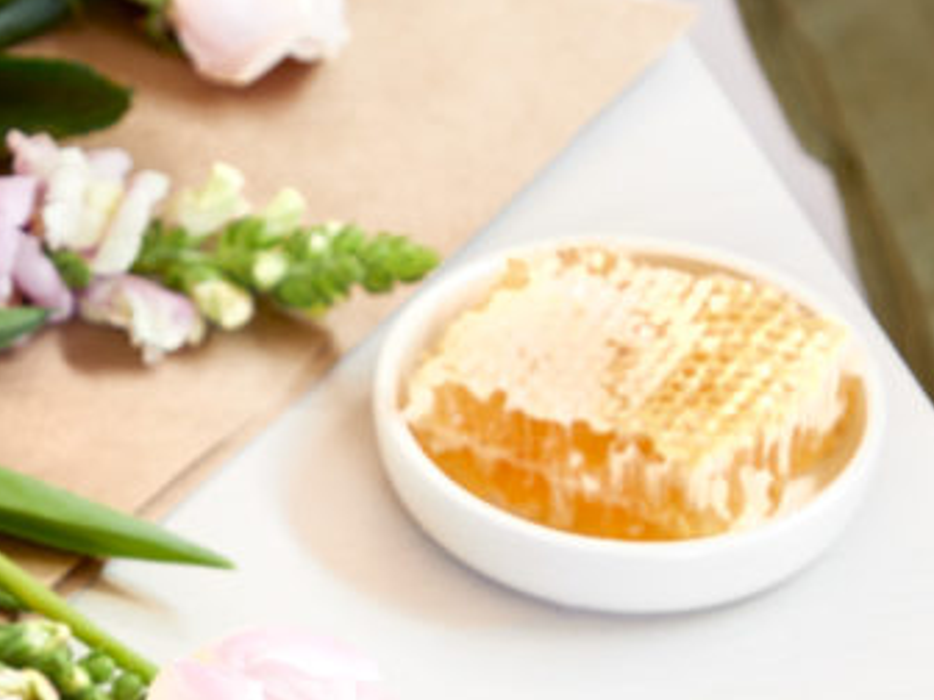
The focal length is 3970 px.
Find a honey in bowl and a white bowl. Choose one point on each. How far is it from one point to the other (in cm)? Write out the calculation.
Honey in bowl: pixel (635, 395), depth ≈ 87.5 cm
White bowl: pixel (607, 554), depth ≈ 86.4 cm
Offset in the image plane ≈ 3.6 cm
Depth offset = 87.5 - 86.4 = 1.1 cm
Total distance = √(offset in the image plane² + depth offset²) = √(3.6² + 1.1²) = 3.8 cm
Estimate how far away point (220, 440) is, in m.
0.93
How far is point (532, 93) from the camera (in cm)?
103.4
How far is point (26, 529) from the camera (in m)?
0.89
